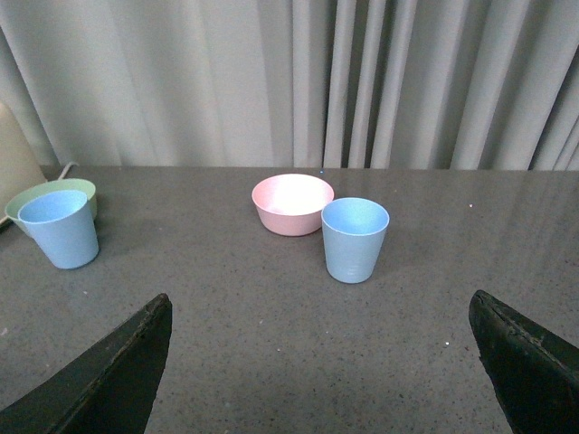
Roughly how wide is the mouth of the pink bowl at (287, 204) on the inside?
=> 12.1 cm
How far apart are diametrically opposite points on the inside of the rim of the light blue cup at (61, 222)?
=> 8.3 cm
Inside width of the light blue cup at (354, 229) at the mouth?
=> 7.2 cm
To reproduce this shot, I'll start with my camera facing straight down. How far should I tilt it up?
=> 58°
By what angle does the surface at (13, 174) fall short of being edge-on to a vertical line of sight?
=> 1°
